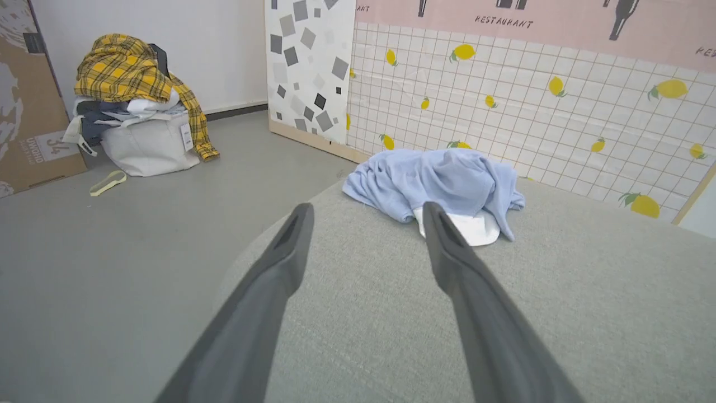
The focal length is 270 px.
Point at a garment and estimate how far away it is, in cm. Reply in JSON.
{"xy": [441, 182], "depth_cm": 36.2}
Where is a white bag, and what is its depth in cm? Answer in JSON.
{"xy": [149, 148], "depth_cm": 110.8}
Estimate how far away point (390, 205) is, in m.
0.376
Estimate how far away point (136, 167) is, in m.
1.139
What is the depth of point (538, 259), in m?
0.330
